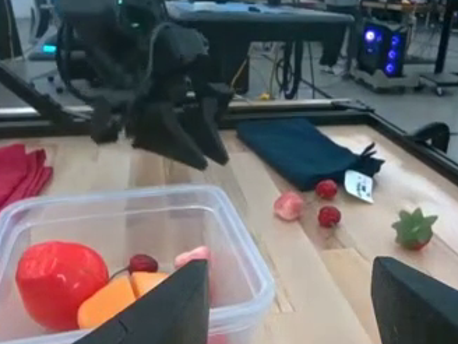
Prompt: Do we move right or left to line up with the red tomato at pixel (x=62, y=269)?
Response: From what I can see, left.

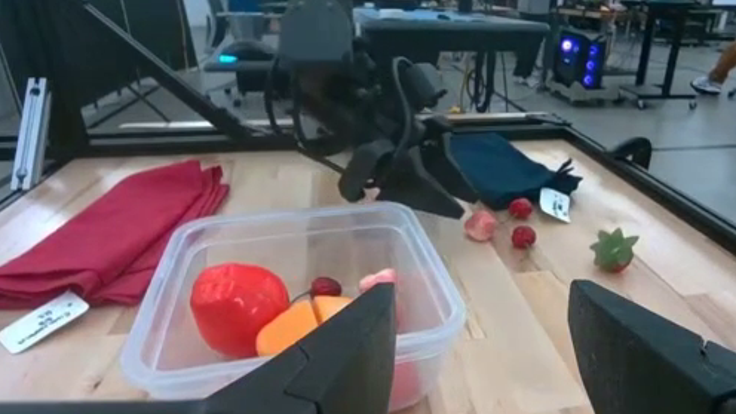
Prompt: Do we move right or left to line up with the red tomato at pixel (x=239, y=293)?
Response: From what I can see, left.

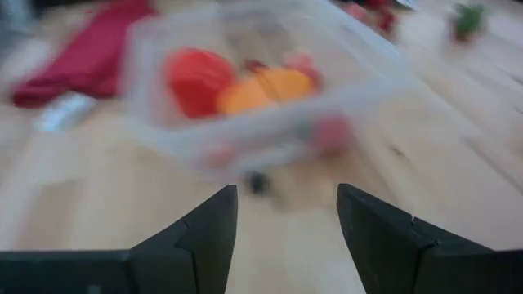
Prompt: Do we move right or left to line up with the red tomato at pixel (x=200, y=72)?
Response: From what I can see, left.

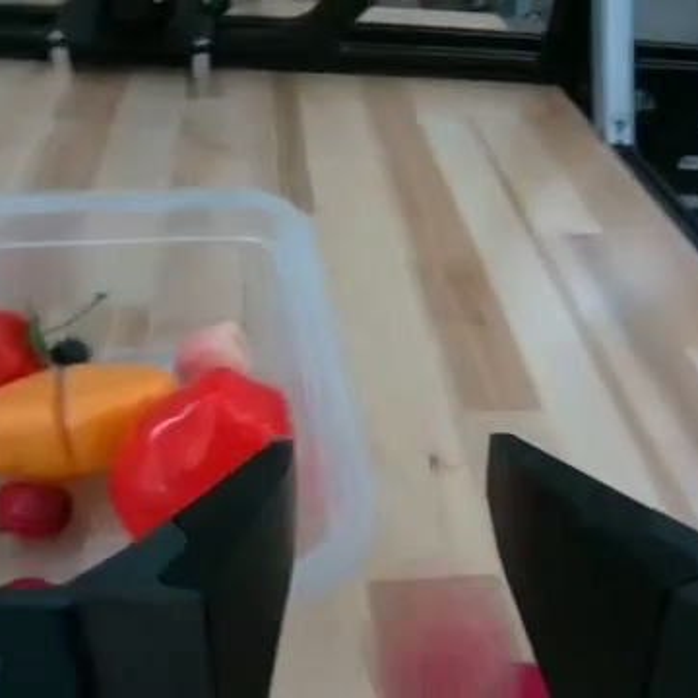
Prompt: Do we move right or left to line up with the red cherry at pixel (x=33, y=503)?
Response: From what I can see, left.

